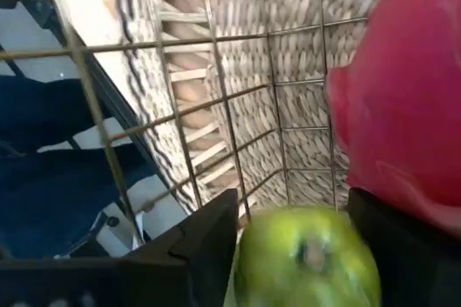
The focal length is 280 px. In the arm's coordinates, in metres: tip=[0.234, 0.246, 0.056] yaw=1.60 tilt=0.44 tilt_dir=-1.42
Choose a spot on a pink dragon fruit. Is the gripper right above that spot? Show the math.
Pink dragon fruit: pixel (431, 107)
Going straight down, the gripper lands at: (298, 198)
Gap right in the image ~ 0.036 m
Gap up in the image ~ 0.044 m
Image right, in the arm's axes = (cos(yaw), sin(yaw)) = (cos(1.60), sin(1.60)) = (-0.029, 1.000)
Image up, in the arm's axes = (-sin(yaw), cos(yaw)) = (-1.000, -0.029)
Move = gap right * image right + gap up * image up = 0.036 * (-0.029, 1.000) + 0.044 * (-1.000, -0.029) = (-0.045, 0.035) m
Goal = tip + move = (0.234, 0.246) + (-0.045, 0.035) = (0.189, 0.281) m
Length of the move = sqrt((-0.045)**2 + 0.035**2) = 0.057 m
Lined up (within 0.02 m)? 0.057 >= 0.02, so no
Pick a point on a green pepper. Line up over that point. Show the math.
Green pepper: pixel (305, 254)
Going straight down, the gripper lands at: (298, 198)
Gap right in the image ~ 0.014 m
Gap up in the image ~ 0.007 m (measured parallel to the ground, though from here the point appears below the landing spot)
Image right, in the arm's axes = (cos(yaw), sin(yaw)) = (cos(1.60), sin(1.60)) = (-0.029, 1.000)
Image up, in the arm's axes = (-sin(yaw), cos(yaw)) = (-1.000, -0.029)
Move = gap right * image right + gap up * image up = 0.014 * (-0.029, 1.000) + 0.007 * (-1.000, -0.029) = (-0.007, 0.014) m
Goal = tip + move = (0.234, 0.246) + (-0.007, 0.014) = (0.227, 0.260) m
Length of the move = sqrt((-0.007)**2 + 0.014**2) = 0.016 m
Lined up already (within 0.02 m)? 0.016 < 0.02, so yes
